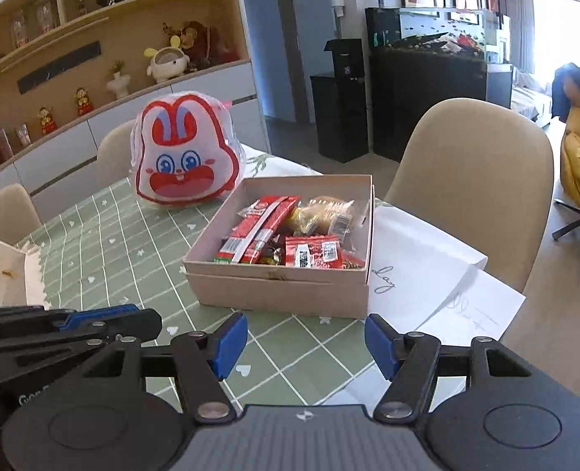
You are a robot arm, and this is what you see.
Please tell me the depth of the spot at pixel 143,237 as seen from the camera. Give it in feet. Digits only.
1.7
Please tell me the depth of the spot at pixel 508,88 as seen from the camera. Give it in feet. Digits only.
4.9
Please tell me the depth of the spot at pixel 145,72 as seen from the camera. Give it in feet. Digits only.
4.3
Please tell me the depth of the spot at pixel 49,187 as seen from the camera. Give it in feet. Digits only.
3.6
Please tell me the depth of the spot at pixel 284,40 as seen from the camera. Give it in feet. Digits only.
9.1
